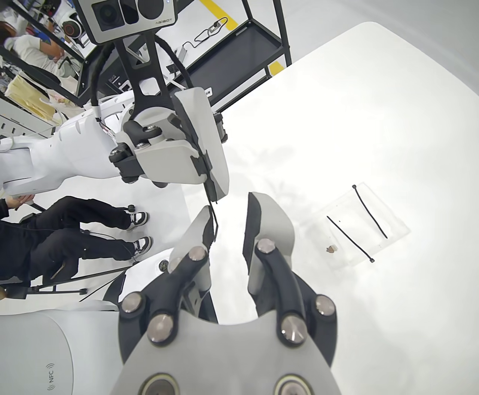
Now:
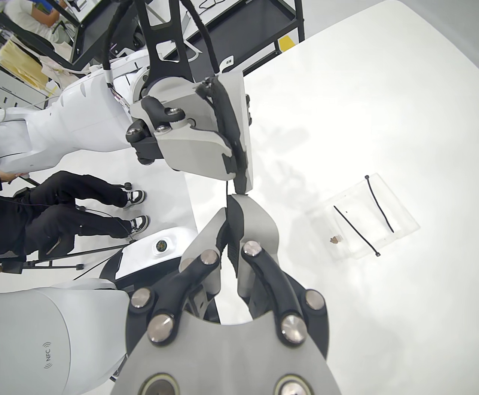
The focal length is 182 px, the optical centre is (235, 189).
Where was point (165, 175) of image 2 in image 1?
[167, 197]
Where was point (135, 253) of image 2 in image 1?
[138, 274]
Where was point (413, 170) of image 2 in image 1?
[399, 176]
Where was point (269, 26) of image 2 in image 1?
[258, 55]
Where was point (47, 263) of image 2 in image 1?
[51, 288]
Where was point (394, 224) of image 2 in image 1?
[387, 230]
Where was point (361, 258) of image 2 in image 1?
[357, 265]
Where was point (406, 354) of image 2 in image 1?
[411, 361]
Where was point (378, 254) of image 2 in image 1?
[372, 260]
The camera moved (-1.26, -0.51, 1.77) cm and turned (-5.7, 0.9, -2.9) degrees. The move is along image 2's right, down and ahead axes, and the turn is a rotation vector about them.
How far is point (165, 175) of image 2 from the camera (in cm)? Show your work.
In image 1: (167, 197)
Lens distortion: small
Corrected for the turn = (167, 197) rotated by (5.7, -0.9, 2.9) degrees = (164, 175)
Parallax in x = 164 - 165 = -1 px, too small to triangulate
Depth ≈ 116.1 cm
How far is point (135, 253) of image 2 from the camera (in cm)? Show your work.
In image 1: (138, 274)
Lens distortion: small
Corrected for the turn = (138, 274) rotated by (5.7, -0.9, 2.9) degrees = (135, 249)
Parallax in y = 249 - 253 = -4 px, too small to triangulate
Depth ≈ 71.8 cm
